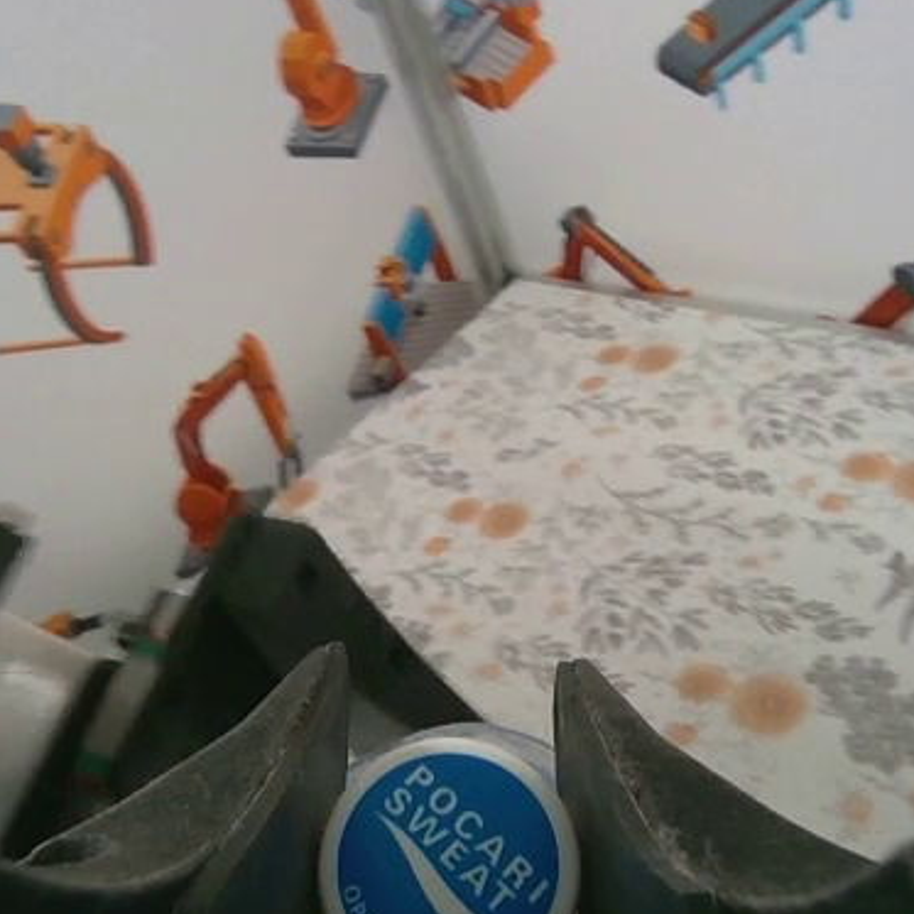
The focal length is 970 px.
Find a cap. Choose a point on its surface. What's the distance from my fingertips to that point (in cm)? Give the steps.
Where the fingertips would meet: at (456, 676), depth ≈ 14.9 cm
Cap: at (449, 849), depth ≈ 10.7 cm
Ahead = object depth - fingertip depth = 10.7 - 14.9 = -4.2 cm
Right of the fingertips ≈ 0.0 cm
Down from the fingertips ≈ 1.4 cm
Straight-line distance = √(ahead² + right² + down²) = √((-4.2)² + 0.0² + 1.4²) = 4.4 cm
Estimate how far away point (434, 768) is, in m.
0.11
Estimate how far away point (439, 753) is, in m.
0.11
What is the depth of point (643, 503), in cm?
69.7
